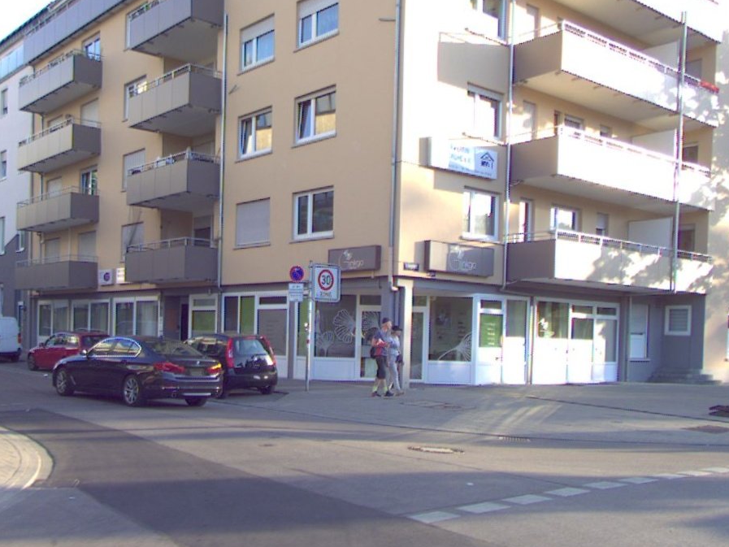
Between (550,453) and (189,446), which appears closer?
(189,446)

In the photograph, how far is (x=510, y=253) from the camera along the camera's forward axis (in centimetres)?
2451

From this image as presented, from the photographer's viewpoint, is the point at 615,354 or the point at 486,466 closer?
the point at 486,466

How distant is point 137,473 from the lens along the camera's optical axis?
872 cm

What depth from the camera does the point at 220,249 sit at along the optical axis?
87.5 ft

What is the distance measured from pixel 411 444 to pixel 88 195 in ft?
82.0

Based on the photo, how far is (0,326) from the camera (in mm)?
30992

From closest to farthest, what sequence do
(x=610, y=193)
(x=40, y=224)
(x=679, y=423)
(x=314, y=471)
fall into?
(x=314, y=471), (x=679, y=423), (x=610, y=193), (x=40, y=224)

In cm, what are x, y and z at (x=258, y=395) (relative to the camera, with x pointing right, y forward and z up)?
(-252, 1910, -280)

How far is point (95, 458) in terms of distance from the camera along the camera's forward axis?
377 inches

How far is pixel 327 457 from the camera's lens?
32.6ft

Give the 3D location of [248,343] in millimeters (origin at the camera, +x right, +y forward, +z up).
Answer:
(-2846, 19665, -1636)

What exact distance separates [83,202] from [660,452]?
85.6ft

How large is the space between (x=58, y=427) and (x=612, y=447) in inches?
335

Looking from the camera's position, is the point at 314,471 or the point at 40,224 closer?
the point at 314,471

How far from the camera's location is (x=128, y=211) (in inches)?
1229

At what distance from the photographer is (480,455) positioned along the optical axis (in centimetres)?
1070

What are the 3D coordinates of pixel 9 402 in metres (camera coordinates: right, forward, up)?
(-7.16, 15.29, -2.49)

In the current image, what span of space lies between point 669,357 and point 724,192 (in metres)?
5.71

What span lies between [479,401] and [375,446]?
24.4 ft

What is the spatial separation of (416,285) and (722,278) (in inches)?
502

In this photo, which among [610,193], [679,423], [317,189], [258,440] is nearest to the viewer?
[258,440]

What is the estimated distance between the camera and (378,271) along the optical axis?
21.9 m
